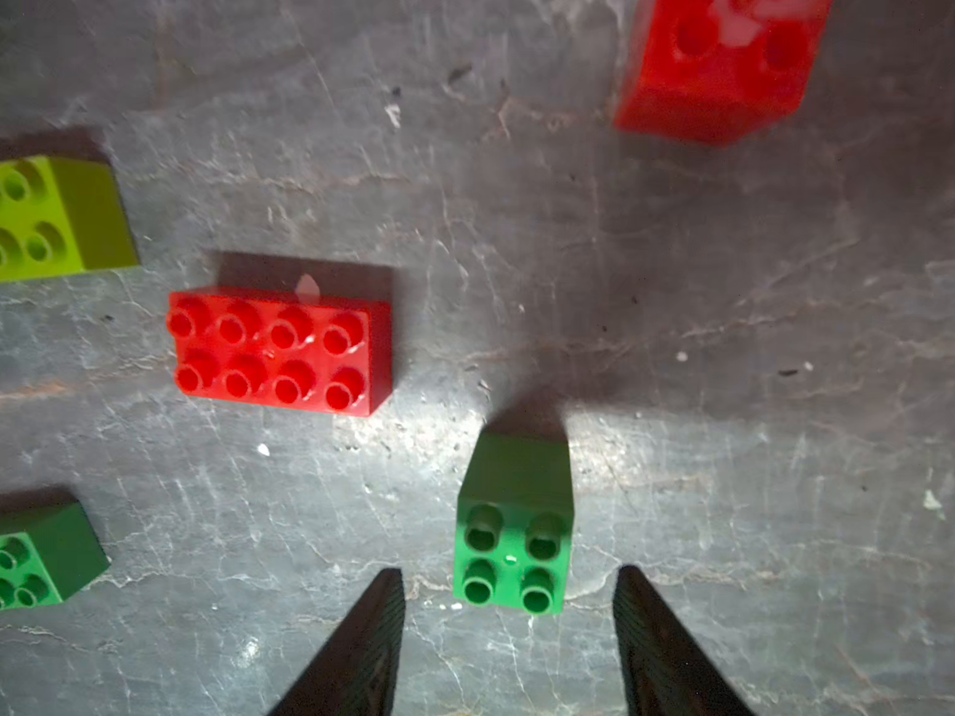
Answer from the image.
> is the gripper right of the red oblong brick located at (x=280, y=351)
Yes.
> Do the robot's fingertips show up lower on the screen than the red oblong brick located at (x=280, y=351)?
Yes.
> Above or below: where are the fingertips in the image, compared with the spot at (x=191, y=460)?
The fingertips appear below the spot at (x=191, y=460) in the image.
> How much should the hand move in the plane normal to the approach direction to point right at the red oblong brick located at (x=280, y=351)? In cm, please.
It's 6.8 centimetres left and 3.5 centimetres up.
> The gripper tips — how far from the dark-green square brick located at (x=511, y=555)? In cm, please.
Distance is 2.0 centimetres.
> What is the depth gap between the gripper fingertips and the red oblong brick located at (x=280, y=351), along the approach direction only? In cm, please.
4.8 centimetres more.
